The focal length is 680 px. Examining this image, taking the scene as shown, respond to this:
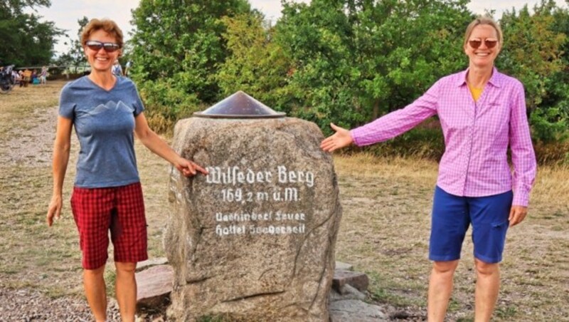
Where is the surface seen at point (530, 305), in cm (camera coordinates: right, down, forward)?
(201, 118, 558)

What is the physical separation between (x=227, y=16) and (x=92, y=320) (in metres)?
14.3

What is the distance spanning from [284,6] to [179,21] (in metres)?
5.54

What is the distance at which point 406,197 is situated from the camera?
34.2 feet

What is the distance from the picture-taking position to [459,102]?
3760 mm

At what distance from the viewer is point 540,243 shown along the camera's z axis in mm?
7801

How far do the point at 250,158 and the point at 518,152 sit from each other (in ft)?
5.43

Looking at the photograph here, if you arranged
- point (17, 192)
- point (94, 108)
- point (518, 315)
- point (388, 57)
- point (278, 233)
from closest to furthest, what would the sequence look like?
point (94, 108)
point (278, 233)
point (518, 315)
point (17, 192)
point (388, 57)

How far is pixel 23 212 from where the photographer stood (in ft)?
28.5

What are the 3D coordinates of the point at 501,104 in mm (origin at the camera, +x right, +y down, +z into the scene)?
(1172, -305, 3684)

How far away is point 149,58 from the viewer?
64.3ft

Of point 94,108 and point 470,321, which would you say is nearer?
point 94,108

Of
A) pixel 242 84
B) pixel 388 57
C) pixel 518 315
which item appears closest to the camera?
pixel 518 315

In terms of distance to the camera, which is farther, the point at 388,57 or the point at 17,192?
the point at 388,57

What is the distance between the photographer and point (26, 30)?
141ft

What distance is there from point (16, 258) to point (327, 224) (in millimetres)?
3673

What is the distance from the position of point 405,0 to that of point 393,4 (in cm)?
26

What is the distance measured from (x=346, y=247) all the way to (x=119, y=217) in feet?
12.7

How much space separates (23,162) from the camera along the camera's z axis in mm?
12773

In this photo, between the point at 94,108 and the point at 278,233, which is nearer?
the point at 94,108

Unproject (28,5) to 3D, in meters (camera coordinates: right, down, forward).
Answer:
(-16.15, -9.82, 43.12)

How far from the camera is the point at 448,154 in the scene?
12.6ft

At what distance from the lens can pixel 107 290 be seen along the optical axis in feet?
18.4
